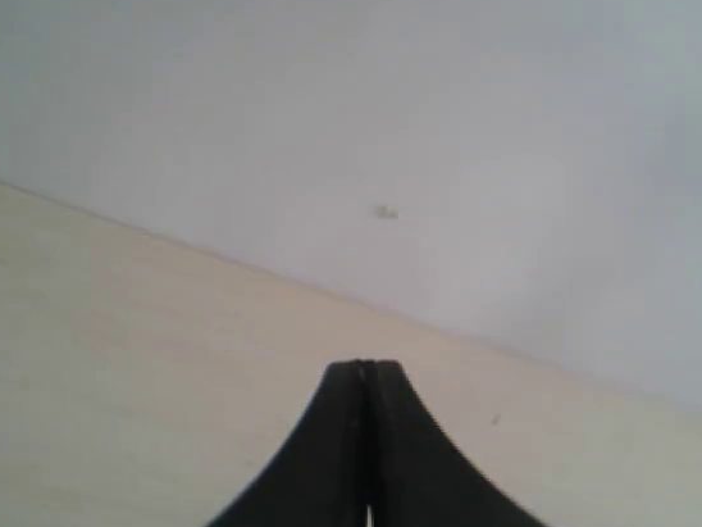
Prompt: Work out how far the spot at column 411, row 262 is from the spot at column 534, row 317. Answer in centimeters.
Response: Approximately 15.5 cm

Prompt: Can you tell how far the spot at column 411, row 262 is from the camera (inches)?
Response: Approximately 25.1 in

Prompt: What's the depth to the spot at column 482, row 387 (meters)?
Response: Approximately 0.668 m

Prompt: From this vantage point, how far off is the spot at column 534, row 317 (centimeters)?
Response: Approximately 68.2 cm

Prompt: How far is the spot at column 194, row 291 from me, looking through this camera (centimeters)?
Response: Approximately 59.8 cm

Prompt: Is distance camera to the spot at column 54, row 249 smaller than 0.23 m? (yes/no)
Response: No

